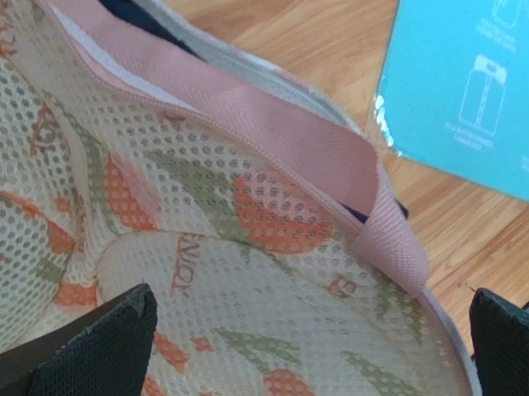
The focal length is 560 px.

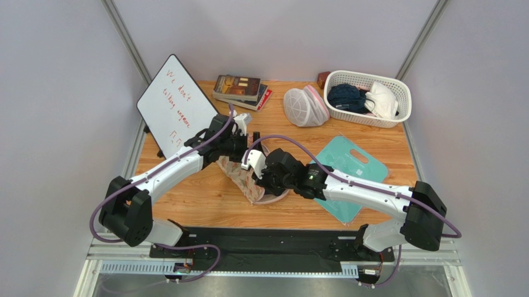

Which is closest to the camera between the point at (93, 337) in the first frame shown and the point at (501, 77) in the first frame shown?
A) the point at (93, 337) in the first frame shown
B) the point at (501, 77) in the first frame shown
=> A)
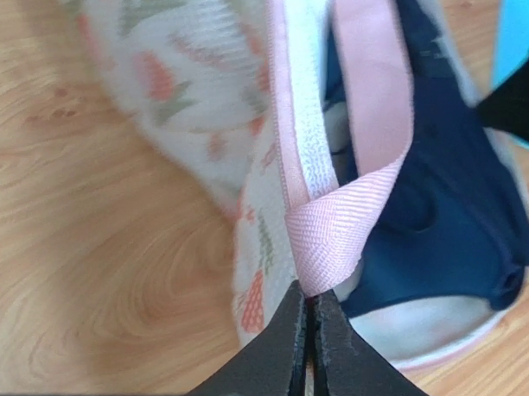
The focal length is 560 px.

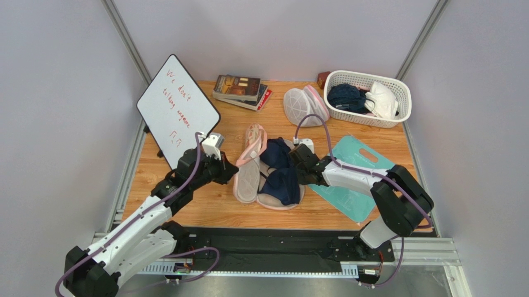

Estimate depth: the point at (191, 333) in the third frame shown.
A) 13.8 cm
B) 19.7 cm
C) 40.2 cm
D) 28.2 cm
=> D)
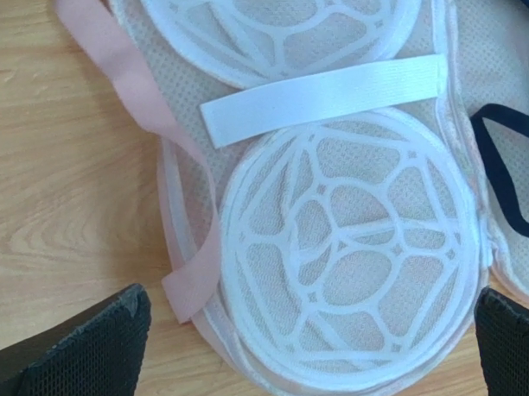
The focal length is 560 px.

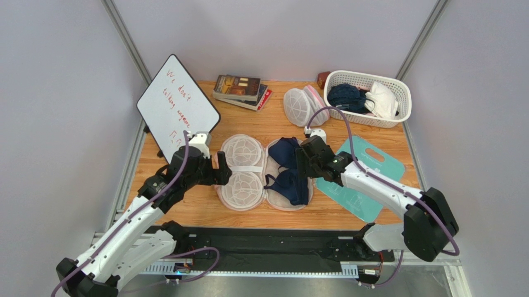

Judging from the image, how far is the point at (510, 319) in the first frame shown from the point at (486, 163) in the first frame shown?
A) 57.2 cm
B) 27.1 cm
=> B)
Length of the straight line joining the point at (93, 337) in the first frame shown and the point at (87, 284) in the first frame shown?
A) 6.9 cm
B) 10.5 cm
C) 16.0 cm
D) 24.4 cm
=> B)
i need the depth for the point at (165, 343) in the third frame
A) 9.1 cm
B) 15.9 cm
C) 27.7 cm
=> C)
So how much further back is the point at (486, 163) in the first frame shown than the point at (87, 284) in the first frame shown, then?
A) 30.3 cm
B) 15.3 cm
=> B)
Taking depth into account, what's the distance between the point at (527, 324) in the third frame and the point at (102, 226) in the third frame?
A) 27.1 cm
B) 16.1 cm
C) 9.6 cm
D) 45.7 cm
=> A)
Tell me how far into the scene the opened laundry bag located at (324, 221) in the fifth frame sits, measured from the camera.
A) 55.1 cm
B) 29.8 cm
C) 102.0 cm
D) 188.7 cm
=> B)
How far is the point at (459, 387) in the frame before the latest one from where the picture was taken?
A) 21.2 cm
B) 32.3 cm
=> B)
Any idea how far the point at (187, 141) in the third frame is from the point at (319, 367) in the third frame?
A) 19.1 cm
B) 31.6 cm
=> A)
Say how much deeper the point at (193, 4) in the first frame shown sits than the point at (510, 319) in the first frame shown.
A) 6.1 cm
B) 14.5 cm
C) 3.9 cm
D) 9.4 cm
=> B)
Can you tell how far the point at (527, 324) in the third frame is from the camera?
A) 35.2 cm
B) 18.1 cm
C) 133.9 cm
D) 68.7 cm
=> A)
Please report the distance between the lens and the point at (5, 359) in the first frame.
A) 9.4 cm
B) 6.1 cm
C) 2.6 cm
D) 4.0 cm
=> A)
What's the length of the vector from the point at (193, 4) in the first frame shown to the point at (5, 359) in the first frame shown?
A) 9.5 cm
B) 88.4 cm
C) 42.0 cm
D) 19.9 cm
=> D)
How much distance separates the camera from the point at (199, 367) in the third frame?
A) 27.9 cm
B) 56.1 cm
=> A)
